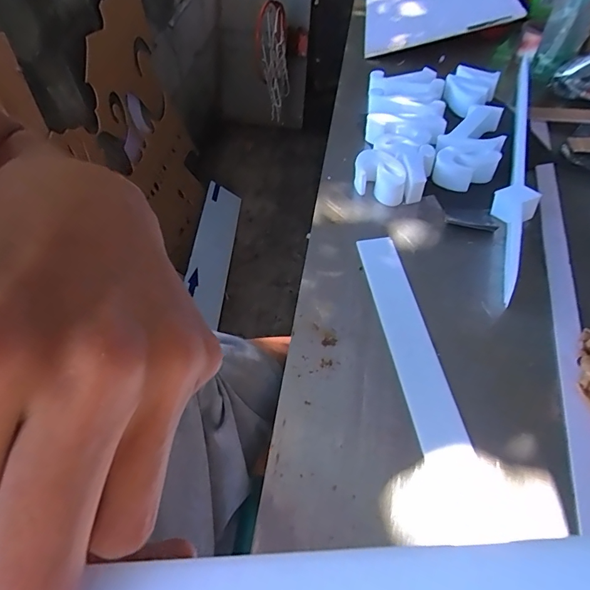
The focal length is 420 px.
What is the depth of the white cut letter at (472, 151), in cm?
67.3
